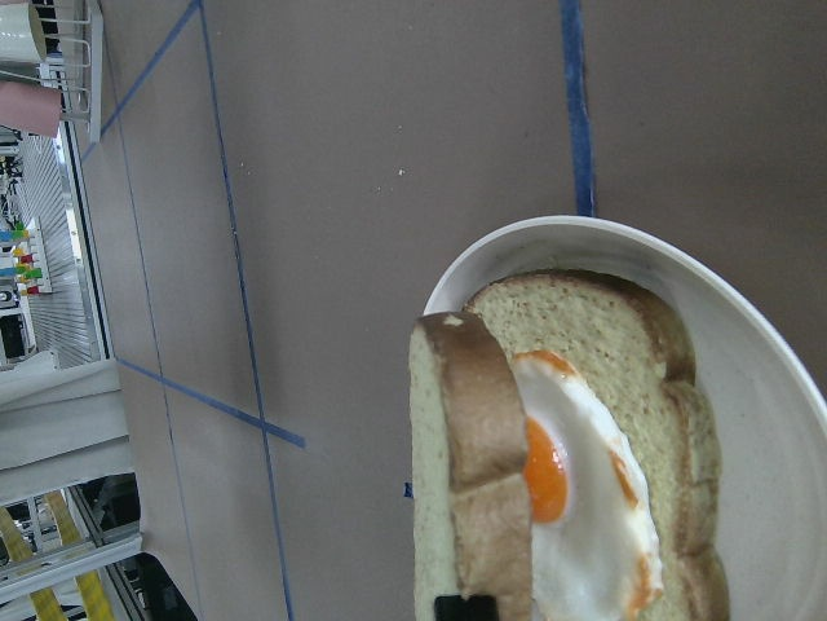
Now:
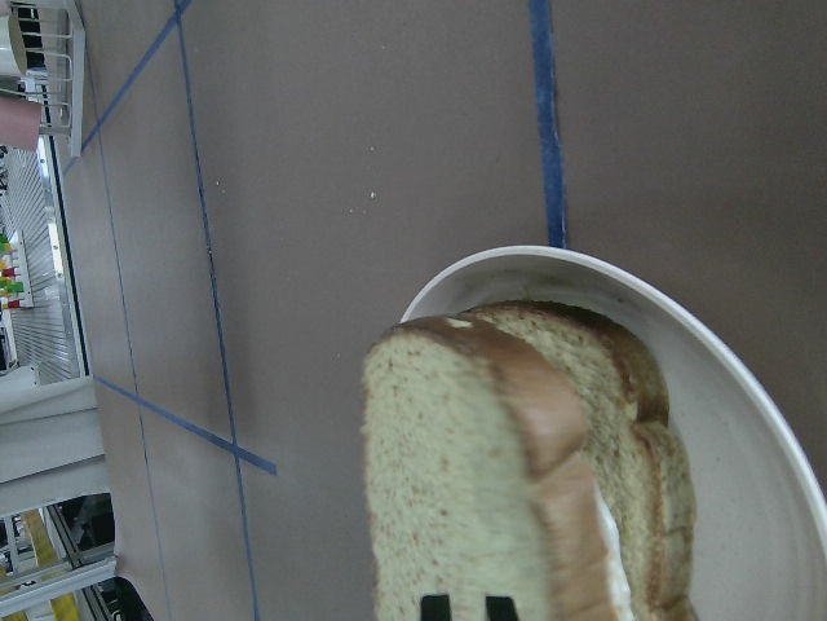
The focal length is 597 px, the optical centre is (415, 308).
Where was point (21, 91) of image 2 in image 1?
[37, 77]
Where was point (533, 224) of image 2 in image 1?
[562, 196]
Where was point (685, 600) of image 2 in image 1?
[711, 549]
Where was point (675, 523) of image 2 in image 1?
[702, 475]
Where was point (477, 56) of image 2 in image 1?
[506, 34]
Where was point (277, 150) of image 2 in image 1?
[303, 131]
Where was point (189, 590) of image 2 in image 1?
[216, 563]
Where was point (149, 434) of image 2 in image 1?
[174, 413]
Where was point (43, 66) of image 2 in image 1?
[58, 52]
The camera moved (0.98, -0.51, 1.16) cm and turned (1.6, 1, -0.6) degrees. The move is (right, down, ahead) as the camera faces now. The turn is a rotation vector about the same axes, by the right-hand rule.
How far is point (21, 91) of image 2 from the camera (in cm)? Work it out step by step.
Match in image 1: (37, 77)
Lens distortion: small
Without the rotation = (37, 77) rotated by (-1.6, -1, 0.6) degrees = (29, 90)
Shift in x = 29 − 21 = 8 px, too small to triangulate
Depth ≈ 96.7 cm
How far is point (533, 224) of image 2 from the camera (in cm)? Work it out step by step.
Match in image 1: (562, 196)
Lens distortion: small
Without the rotation = (562, 196) rotated by (-1.6, -1, 0.6) degrees = (551, 215)
Shift in x = 551 − 533 = 18 px
Pixels from centre = 551 − 415 = 136 px
Depth = (focal length × move right − pixels from centre × move ahead) / shift = (597 × 0.98 − 136 × 1.16) / 18 = (585.06 − 157.76) / 18 = 427.3 / 18 = 23.7 cm
